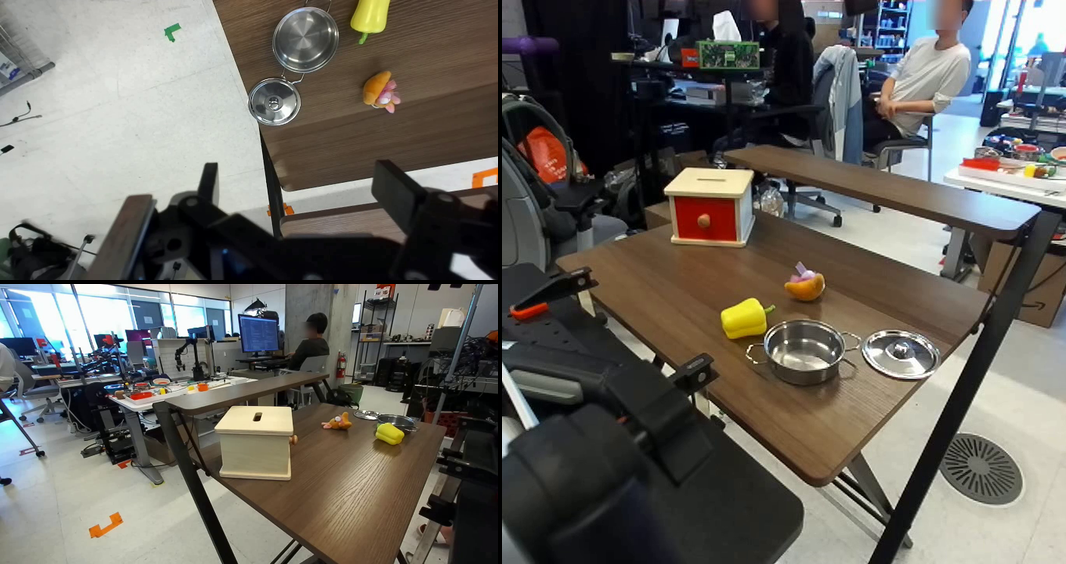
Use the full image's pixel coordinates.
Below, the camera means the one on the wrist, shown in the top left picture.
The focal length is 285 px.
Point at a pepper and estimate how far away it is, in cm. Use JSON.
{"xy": [369, 15], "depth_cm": 42.7}
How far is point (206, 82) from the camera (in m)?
1.339
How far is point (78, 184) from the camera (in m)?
1.832
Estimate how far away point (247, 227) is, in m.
0.092
